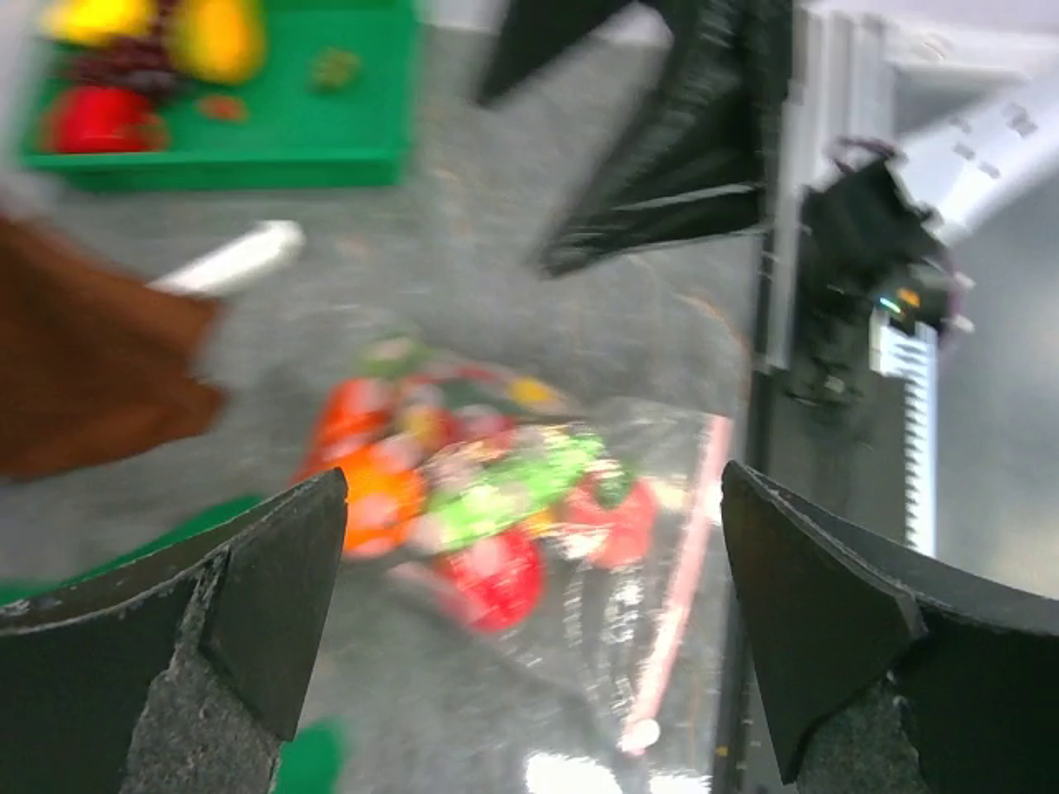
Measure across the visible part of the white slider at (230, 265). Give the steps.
Physical span ≈ 4.2 cm
Edge pixels: (220, 247), (242, 287)
Span in pixels = √((242 − 220)² + (287 − 247)²) = 46 px
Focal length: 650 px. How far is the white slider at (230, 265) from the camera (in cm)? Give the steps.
Distance = focal length × physical span / span in pixels = 650 × 4.2 / 46 = 59.3 cm
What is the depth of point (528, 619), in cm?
50.0
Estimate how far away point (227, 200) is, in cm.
63.8
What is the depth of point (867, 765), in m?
0.082
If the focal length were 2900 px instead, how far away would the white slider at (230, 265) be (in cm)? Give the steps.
Distance = focal length × physical span / span in pixels = 2900 × 4.2 / 46 = 264.8 cm
